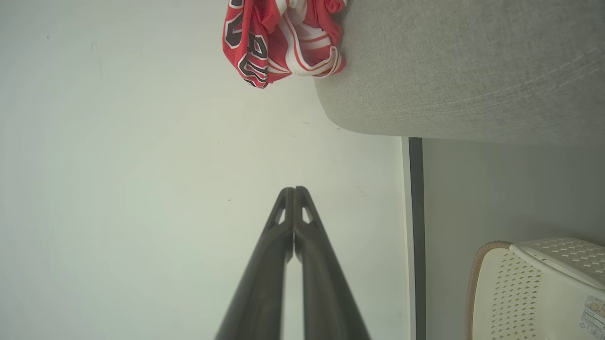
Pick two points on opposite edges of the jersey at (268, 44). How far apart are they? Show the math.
True size ≈ 13.7 cm
Edge pixels: (222, 44), (337, 44)
Size in pixels = 337 − 222 = 115 px
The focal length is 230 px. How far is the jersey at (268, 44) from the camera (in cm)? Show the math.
Distance from the camera = focal length × true size / size in pixels = 230 × 13.7 / 115 = 27.4 cm
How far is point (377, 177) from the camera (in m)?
0.731
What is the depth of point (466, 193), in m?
0.550
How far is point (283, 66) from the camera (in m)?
0.281
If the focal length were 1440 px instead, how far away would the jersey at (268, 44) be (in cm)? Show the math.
Distance from the camera = focal length × true size / size in pixels = 1440 × 13.7 / 115 = 171.5 cm
